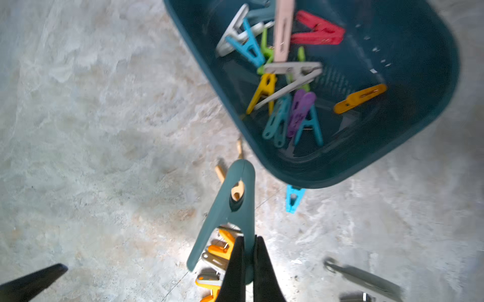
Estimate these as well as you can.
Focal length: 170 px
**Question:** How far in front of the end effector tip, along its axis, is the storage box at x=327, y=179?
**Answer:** approx. 45 millimeters

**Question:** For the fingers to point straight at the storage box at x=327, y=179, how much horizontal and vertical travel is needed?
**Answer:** 63 millimeters to the right, then 10 millimeters up

